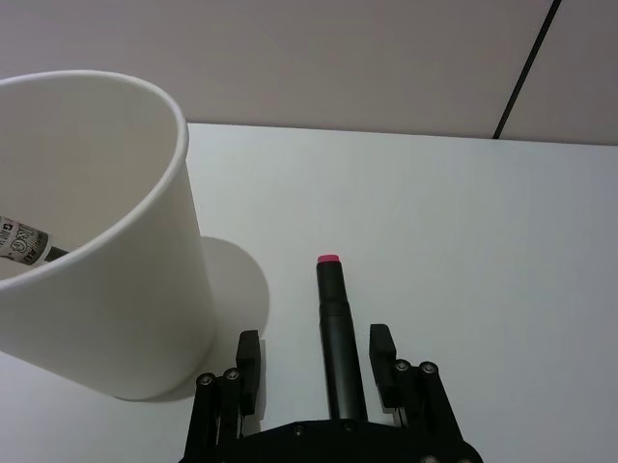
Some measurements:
The surface at (143,334) or the surface at (90,154), which one's closer?

surface at (143,334)

What is the depth value of the surface at (421,316)? Measure in cm.

19.9

Give me the direct distance from the surface at (421,316) to the surface at (200,180). Measure in cm.

16.5

Which has the lower depth value, the surface at (57,350) or the surface at (62,284)?

surface at (62,284)

Estimate depth: the surface at (200,180). Measure in cm.

25.7

